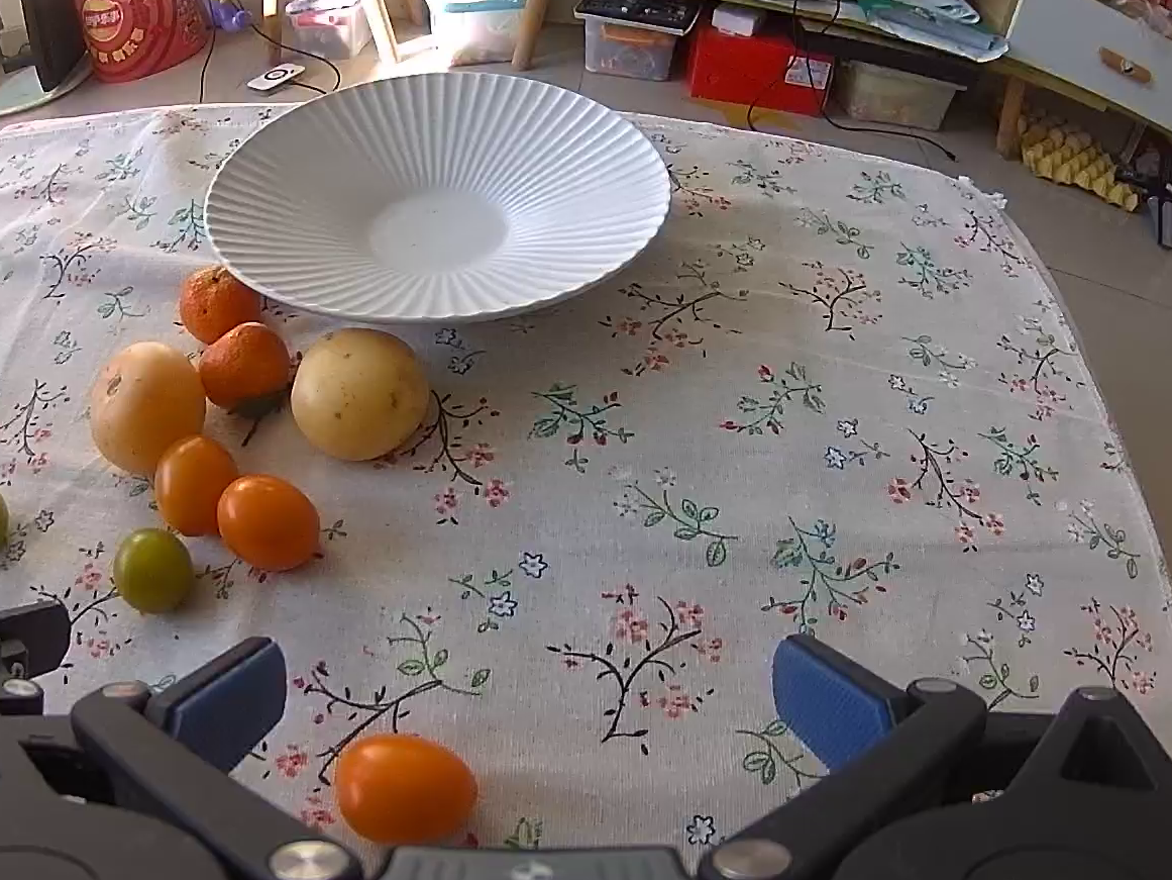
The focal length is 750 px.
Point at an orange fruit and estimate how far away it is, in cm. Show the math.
Position in the image: (269, 523)
Edge pixels: (268, 476), (268, 570)
Apparent size = 570 - 476 = 94 px
Physical size ~ 3.1 cm
Depth = focal length * physical size / apparent size = 750 * 3.1 / 94 = 24.7 cm
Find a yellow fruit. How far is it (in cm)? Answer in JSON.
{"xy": [144, 405], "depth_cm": 25.0}
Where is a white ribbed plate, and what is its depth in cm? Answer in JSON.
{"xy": [453, 195], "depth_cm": 36.3}
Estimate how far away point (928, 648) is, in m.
0.233
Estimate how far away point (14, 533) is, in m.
0.254
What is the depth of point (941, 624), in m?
0.238
